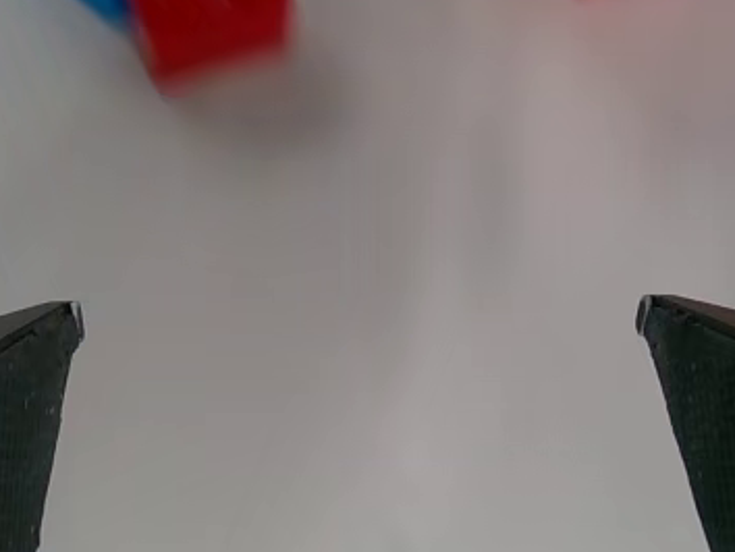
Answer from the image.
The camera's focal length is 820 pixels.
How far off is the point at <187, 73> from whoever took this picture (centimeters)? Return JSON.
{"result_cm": 18.6}
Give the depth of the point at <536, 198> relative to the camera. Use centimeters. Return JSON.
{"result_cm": 19.0}
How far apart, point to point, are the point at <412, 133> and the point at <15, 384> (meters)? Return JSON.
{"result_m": 0.129}
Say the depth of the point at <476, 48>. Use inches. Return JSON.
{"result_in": 7.9}
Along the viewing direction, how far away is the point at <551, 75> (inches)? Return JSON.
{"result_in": 7.9}
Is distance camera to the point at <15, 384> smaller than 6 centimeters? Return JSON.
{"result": false}
